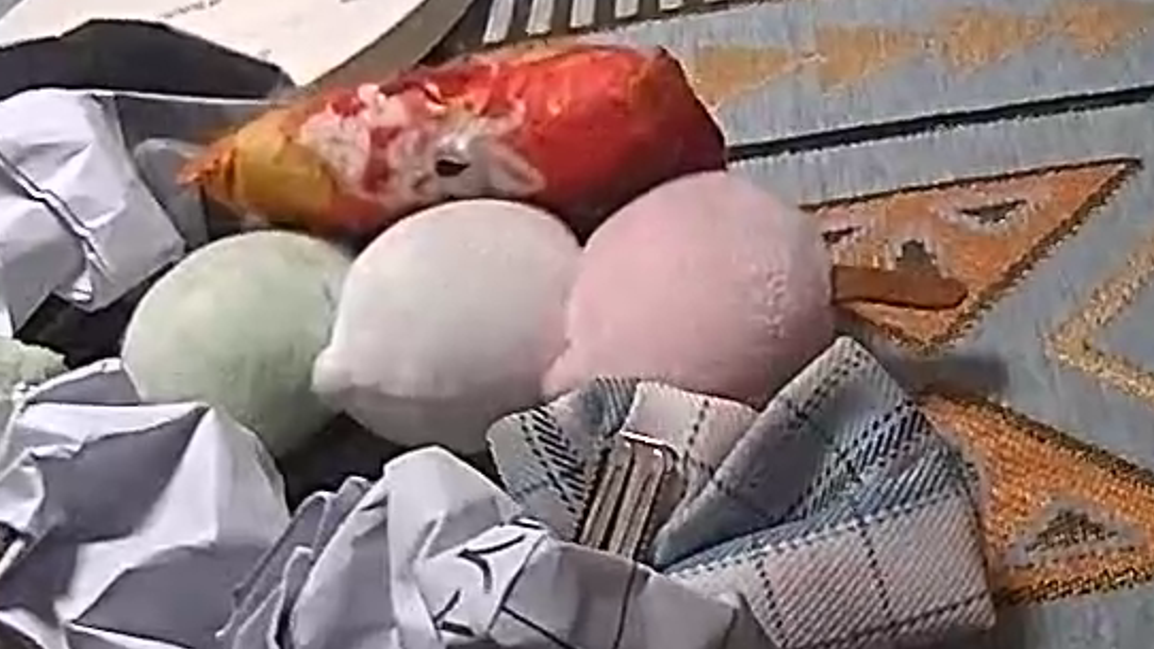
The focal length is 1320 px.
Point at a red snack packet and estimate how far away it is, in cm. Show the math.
Position in the image: (569, 128)
Opposite edges: (195, 178), (711, 121)
Span in pixels = sqrt((711 - 195)^2 + (178 - 121)^2) = 519 px
Physical span ≈ 8.4 cm
Depth = focal length * physical span / span in pixels = 1320 * 8.4 / 519 = 21.4 cm
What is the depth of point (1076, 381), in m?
0.191
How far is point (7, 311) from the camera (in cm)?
19.1
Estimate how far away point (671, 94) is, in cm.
19.8
